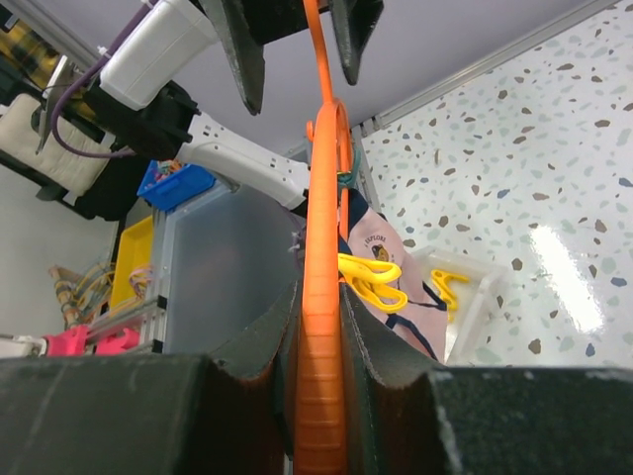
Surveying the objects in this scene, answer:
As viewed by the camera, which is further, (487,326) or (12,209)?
(12,209)

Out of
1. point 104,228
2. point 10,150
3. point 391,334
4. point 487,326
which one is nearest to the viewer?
point 391,334

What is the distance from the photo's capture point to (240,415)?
49mm

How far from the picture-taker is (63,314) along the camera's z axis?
1502 mm

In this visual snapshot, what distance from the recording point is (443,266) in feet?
1.976

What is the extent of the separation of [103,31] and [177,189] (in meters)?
0.397

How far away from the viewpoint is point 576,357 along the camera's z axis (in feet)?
1.525

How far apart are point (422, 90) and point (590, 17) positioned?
0.307 m

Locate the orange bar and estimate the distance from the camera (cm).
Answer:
(318,198), 13.6 cm

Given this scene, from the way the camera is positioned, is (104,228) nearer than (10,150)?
No

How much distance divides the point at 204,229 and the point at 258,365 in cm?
92.7

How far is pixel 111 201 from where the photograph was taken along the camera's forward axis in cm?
202.0

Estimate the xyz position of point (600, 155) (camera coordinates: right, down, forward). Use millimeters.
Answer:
(401, -127, 557)

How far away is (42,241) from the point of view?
181.0cm

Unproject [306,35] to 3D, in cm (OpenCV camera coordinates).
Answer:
(-3.4, -39.2, 72.7)

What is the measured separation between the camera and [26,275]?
1.689 meters

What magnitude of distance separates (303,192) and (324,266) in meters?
0.492

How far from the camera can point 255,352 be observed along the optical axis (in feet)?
0.261
